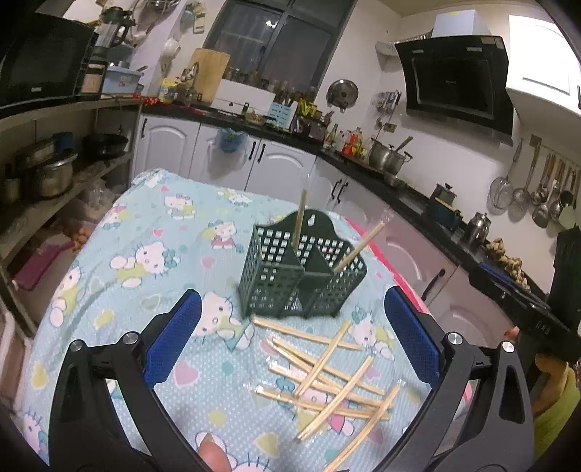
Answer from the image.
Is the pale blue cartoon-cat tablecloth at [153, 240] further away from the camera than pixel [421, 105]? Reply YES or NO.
NO

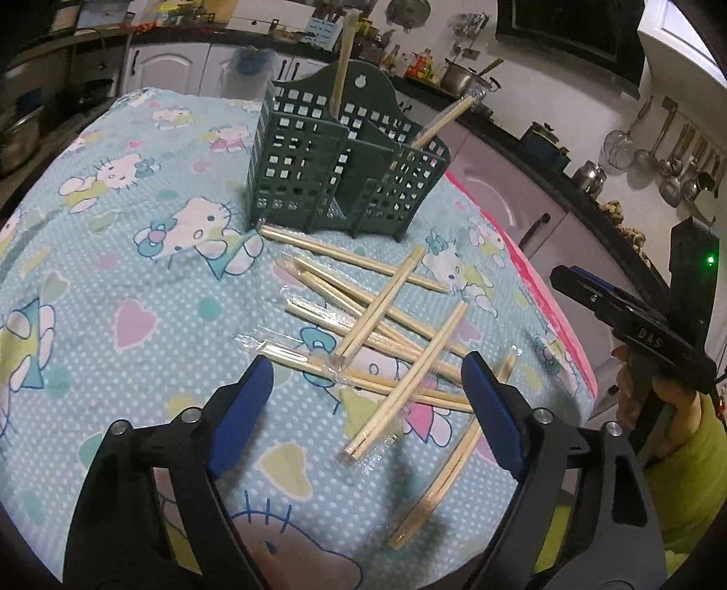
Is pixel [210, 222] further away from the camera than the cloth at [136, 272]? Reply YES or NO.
YES

